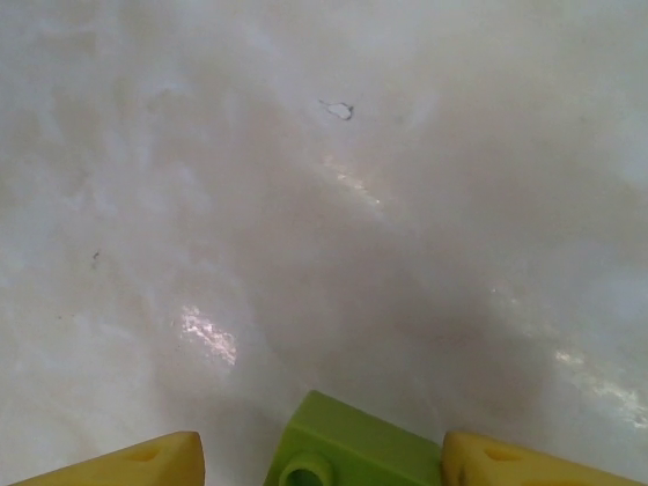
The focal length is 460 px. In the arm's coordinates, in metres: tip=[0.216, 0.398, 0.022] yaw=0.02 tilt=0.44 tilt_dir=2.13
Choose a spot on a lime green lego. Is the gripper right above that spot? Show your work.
Lime green lego: at (348, 481)
Where the gripper would land: (322, 454)
Gap right in the image ≈ 0.007 m
Gap up in the image ≈ -0.001 m
Image right, in the arm's axes = (cos(yaw), sin(yaw)) = (cos(0.02), sin(0.02)) = (1.000, 0.020)
Image up, in the arm's axes = (-sin(yaw), cos(yaw)) = (-0.020, 1.000)
Move = gap right · image right + gap up · image up = 0.007 · (1.000, 0.020) + (-0.001) · (-0.020, 1.000) = (0.007, -0.001) m
Target = tip + move = (0.216, 0.398) + (0.007, -0.001) = (0.223, 0.397) m
Length of the move = √(0.007² + (-0.001)²) = 0.007 m
Lined up (within 0.02 m)? 0.007 < 0.02, so yes
